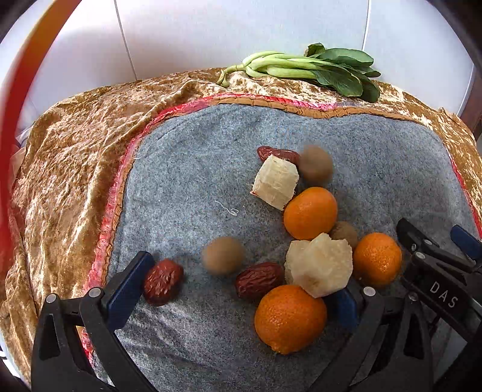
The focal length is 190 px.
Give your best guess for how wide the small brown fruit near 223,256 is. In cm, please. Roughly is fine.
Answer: It measures about 2cm.
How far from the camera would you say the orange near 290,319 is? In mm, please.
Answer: I'd say 63mm.
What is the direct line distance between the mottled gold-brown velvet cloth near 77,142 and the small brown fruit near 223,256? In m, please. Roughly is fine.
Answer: They're about 0.23m apart.
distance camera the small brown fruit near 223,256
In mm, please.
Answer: 90mm, roughly.
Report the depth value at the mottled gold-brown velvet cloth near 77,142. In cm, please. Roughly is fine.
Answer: Maybe 17cm.
